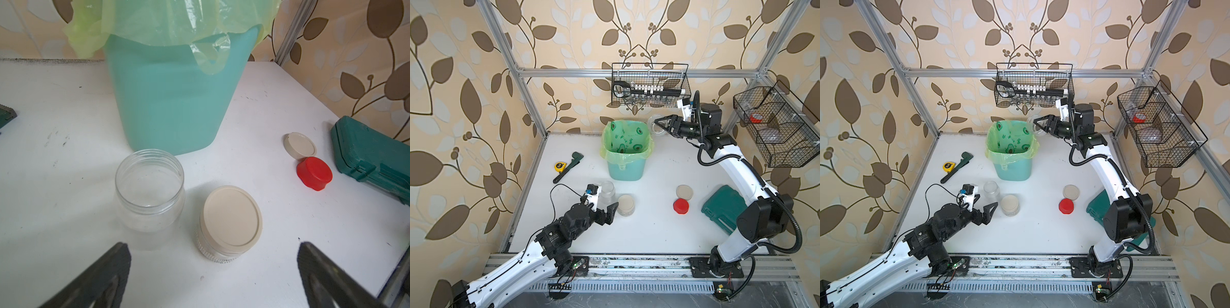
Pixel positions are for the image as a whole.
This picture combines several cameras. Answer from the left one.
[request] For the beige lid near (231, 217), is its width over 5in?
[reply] No.
